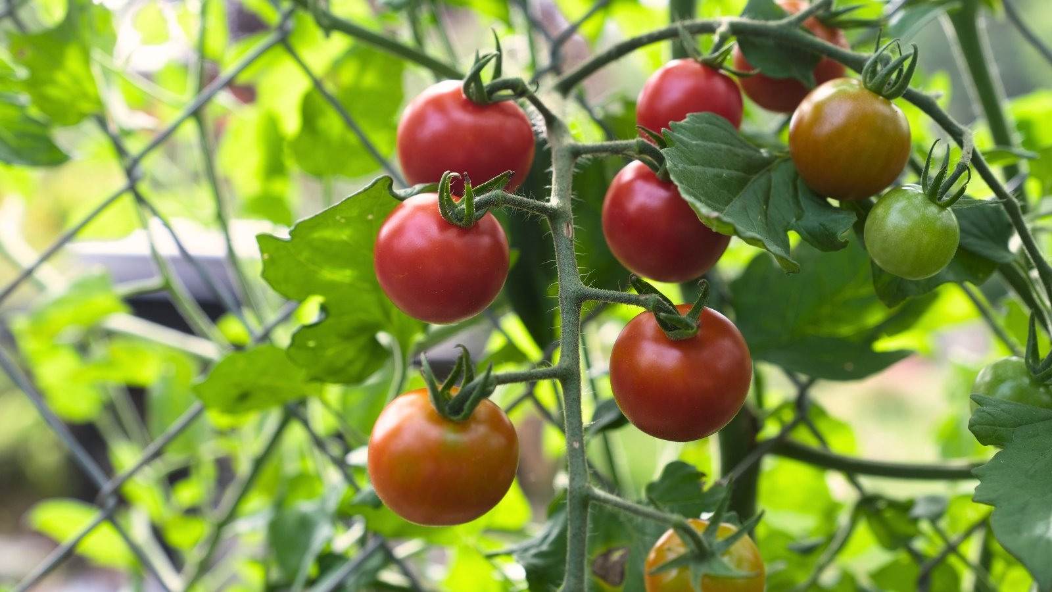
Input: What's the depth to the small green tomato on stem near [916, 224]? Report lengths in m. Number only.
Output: 0.248
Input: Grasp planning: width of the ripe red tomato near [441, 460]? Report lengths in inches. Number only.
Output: 1.2
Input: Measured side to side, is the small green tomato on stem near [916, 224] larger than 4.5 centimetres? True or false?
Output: False
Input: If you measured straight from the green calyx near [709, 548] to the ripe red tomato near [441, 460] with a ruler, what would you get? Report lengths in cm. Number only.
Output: 5.6
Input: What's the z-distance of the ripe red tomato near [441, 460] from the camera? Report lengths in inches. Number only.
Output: 9.6
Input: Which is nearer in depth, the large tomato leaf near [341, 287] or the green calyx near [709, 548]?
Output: green calyx
